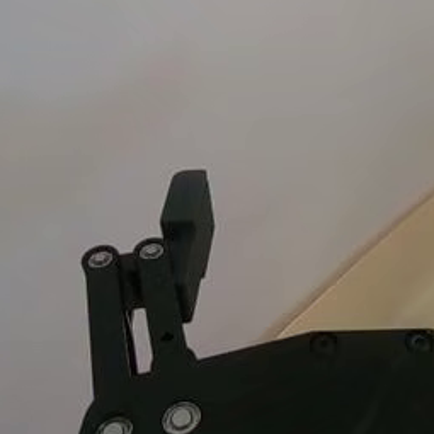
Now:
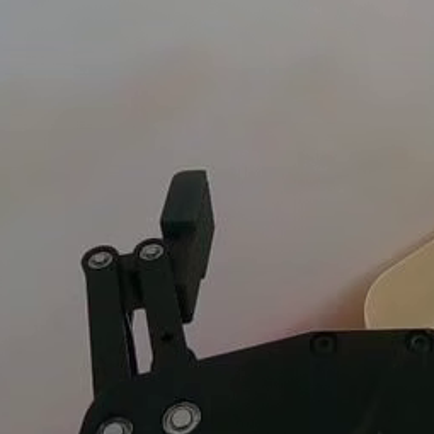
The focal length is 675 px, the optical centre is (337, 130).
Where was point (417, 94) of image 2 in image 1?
[287, 144]
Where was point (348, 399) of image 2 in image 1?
on the gripper
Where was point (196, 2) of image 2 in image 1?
out of view
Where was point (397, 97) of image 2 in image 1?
[263, 152]
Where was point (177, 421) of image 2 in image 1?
on the gripper
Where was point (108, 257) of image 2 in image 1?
on the gripper
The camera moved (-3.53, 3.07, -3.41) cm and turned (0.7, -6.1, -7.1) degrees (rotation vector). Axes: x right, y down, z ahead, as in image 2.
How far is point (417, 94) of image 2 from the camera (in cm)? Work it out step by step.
Match in image 1: (287, 144)
Lens distortion: small
With the camera's turn undone = (287, 144) rotated by (-0.7, 6.1, 7.1) degrees = (357, 150)
Parallax in x = 357 - 417 = -60 px
Pixels from centre = 357 - 337 = 20 px
Depth = (focal length * move right - pixels from centre * move ahead) / parallax = (675 * (-3.53) - 20 * (-3.41)) / (-60) = (-2382.75 - (-68.2)) / (-60) = -2314.55 / (-60) = 38.6 cm
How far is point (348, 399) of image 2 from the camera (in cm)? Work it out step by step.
Match in image 1: it moves with the camera, so can't triangulate
Depth by eye: about 10.5 cm
